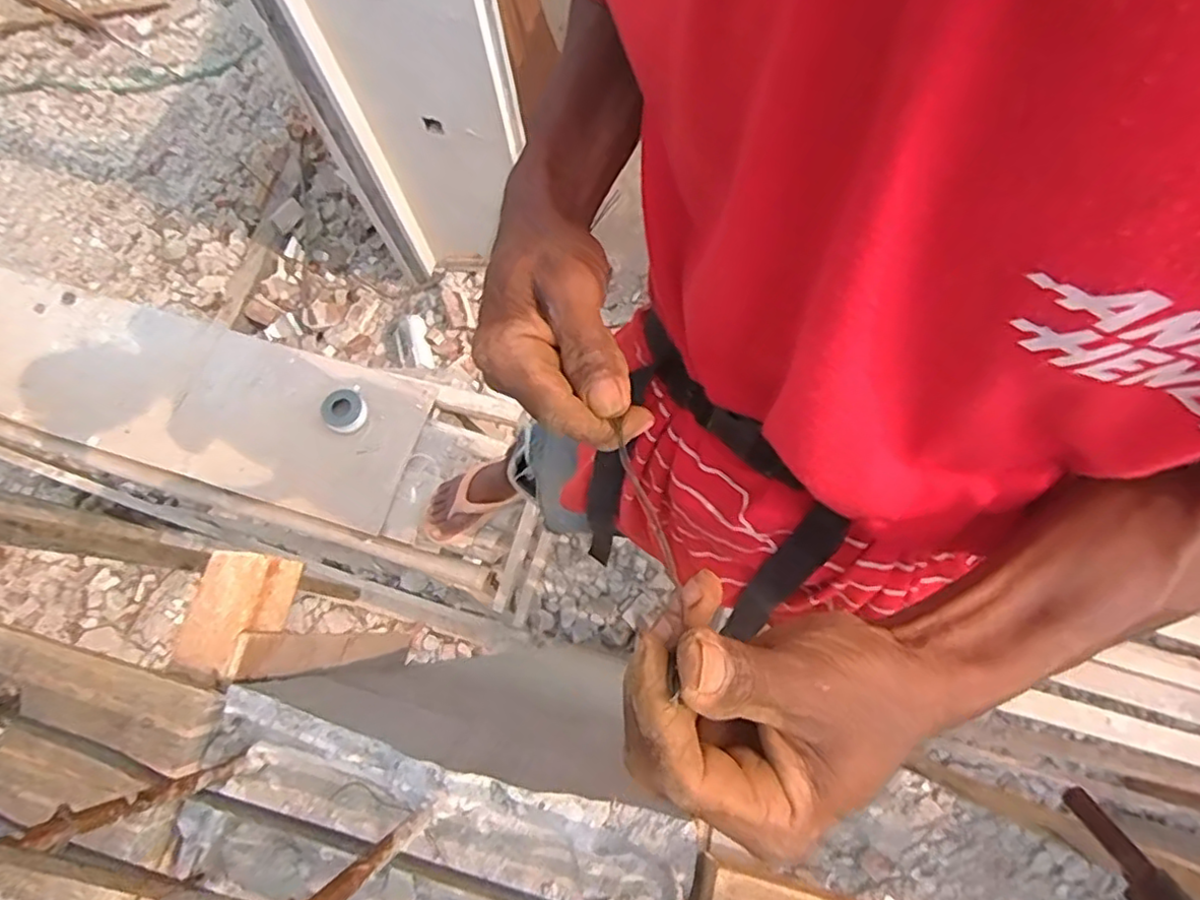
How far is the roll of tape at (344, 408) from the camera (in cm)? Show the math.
Endpoints: (320, 411), (368, 411)
Physical size ≈ 9.9 cm
Size in pixels = 368 − 320 = 48 px
Focal length ≈ 660 px
Depth = focal length × physical size ÷ size in pixels = 660 × 9.9 ÷ 48 = 136.1 cm
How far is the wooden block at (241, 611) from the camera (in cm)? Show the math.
Endpoints: (260, 554), (208, 685)
Physical size ≈ 8.8 cm
Size in pixels = √((260 − 208)² + (685 − 554)²) = 141 px
Depth = focal length × physical size ÷ size in pixels = 660 × 8.8 ÷ 141 = 41.2 cm
